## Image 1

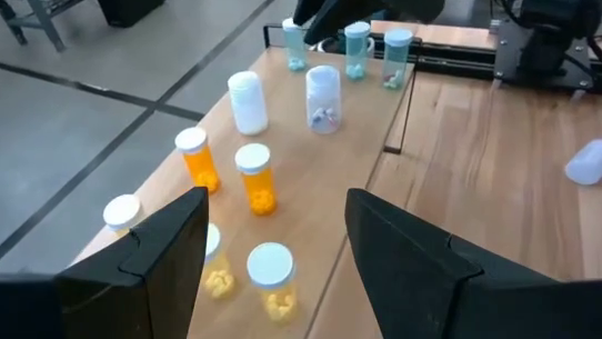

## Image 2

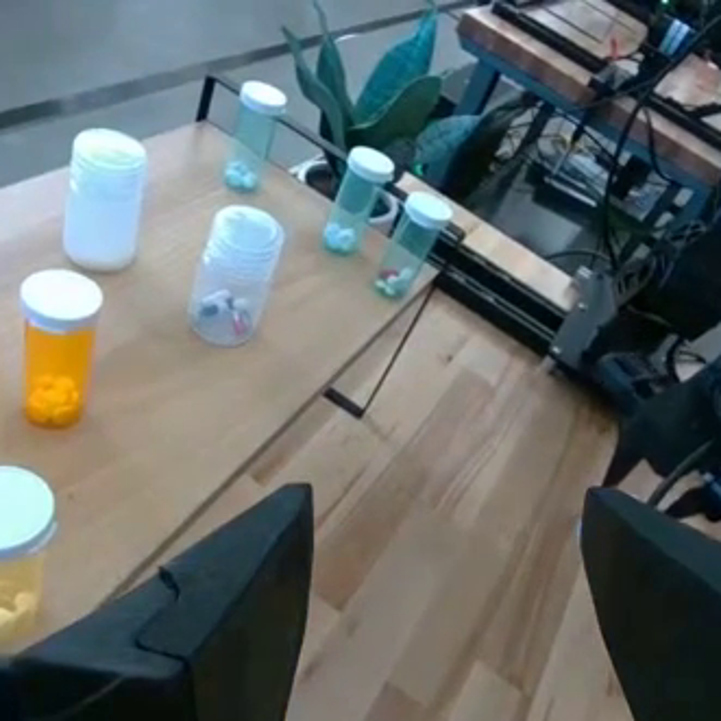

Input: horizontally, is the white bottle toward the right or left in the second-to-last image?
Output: right
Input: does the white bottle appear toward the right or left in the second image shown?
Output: left
